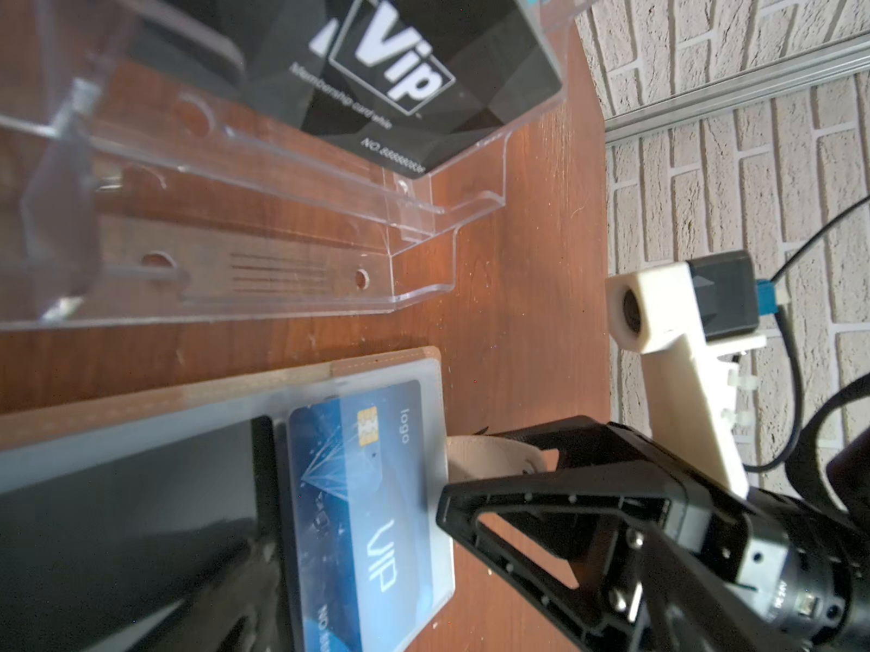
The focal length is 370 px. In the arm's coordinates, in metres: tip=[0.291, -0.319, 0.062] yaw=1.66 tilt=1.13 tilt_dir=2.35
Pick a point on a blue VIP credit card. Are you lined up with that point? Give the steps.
Blue VIP credit card: at (354, 495)
Going straight down, the gripper lands at: (348, 524)
Error right in the image ≈ 0.002 m
Error up in the image ≈ 0.008 m
Image right, in the arm's axes = (cos(yaw), sin(yaw)) = (cos(1.66), sin(1.66)) = (-0.089, 0.996)
Image up, in the arm's axes = (-sin(yaw), cos(yaw)) = (-0.996, -0.089)
Move = error right · image right + error up · image up = 0.002 · (-0.089, 0.996) + 0.008 · (-0.996, -0.089) = (-0.008, 0.001) m
Goal = tip + move = (0.291, -0.319) + (-0.008, 0.001) = (0.283, -0.318) m
Length of the move = √((-0.008)² + 0.001²) = 0.008 m
Lined up (within 0.02 m)? 0.008 < 0.02, so yes
